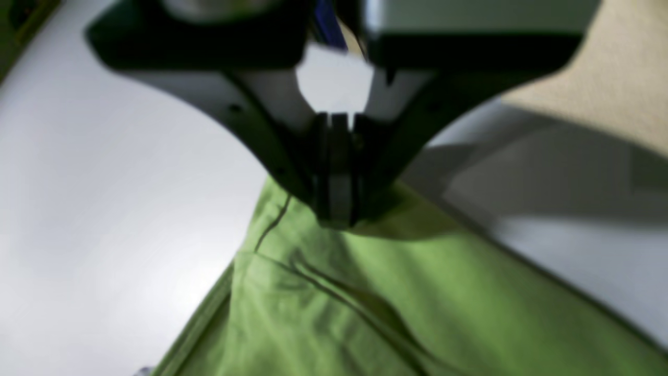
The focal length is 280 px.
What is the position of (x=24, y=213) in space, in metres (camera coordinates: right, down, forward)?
(-0.251, 0.020, 0.222)

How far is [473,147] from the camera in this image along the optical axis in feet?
0.367

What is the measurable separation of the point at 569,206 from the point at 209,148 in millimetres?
177

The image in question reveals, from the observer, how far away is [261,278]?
0.373ft

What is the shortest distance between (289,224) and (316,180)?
0.038 m

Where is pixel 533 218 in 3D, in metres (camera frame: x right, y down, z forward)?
(0.065, 0.010, 0.092)

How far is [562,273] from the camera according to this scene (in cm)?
8.3

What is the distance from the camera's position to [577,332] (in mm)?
75

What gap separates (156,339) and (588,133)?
18.5cm

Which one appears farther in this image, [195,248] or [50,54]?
[50,54]

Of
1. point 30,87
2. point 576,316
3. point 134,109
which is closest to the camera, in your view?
point 576,316

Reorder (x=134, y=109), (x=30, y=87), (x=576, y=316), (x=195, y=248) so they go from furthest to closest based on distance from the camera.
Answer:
(x=30, y=87), (x=134, y=109), (x=195, y=248), (x=576, y=316)

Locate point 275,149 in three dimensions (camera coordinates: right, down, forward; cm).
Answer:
(-1.5, -1.0, 7.1)

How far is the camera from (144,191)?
0.175 metres

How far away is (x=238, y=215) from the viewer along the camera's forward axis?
13.9 cm

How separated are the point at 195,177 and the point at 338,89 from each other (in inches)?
3.84

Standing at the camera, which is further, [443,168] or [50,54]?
[50,54]

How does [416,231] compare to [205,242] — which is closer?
[416,231]

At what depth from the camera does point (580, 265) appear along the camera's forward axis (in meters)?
0.082

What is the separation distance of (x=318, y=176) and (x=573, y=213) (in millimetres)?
81

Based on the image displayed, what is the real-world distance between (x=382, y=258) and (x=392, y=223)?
1.4 centimetres

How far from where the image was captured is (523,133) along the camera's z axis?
0.351 feet

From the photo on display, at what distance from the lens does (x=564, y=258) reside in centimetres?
8.4
